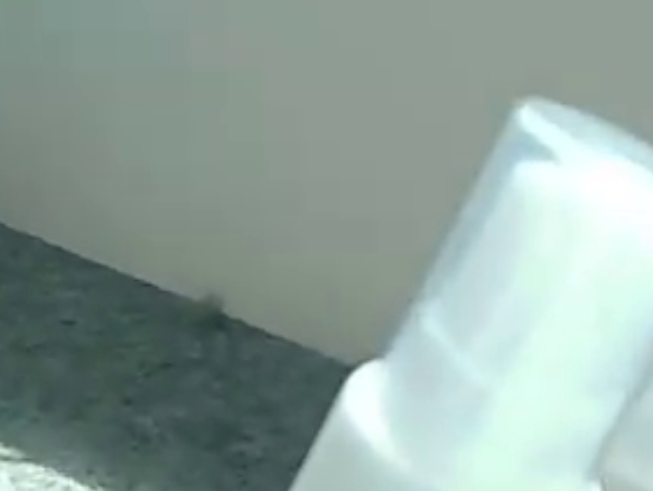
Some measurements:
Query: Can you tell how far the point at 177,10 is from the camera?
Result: 13.5 in
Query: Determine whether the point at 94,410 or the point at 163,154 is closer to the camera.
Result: The point at 94,410
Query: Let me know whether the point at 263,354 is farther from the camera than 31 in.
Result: No
